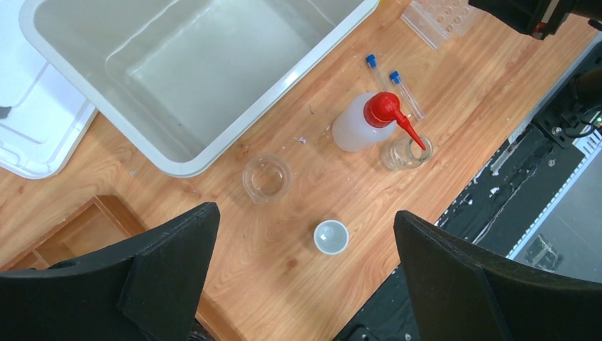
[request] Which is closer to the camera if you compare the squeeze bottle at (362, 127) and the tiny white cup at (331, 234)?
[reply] the squeeze bottle
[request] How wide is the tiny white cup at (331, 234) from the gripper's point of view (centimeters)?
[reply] approx. 4.5cm
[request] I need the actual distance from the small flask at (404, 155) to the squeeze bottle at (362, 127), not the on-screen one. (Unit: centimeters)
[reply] approx. 9.3cm
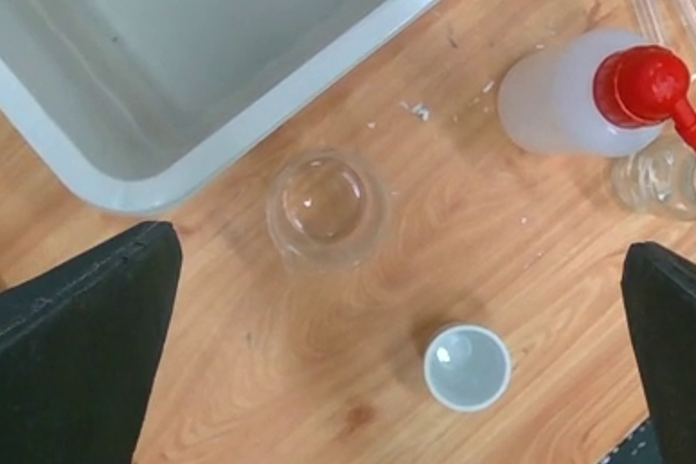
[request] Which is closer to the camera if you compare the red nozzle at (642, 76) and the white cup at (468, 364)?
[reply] the red nozzle
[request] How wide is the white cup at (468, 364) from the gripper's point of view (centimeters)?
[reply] approx. 4.4cm
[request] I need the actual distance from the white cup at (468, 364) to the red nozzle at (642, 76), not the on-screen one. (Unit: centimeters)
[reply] approx. 19.0cm
